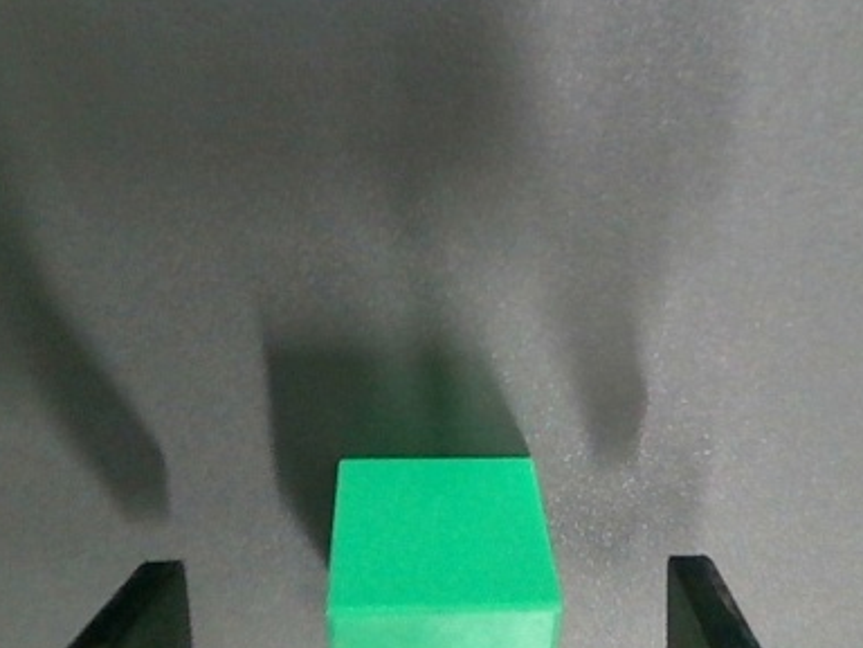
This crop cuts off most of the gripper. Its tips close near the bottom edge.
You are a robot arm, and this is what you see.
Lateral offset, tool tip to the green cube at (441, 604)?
Right: 4 millimeters
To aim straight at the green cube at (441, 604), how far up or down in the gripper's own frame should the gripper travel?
Up: 20 millimeters
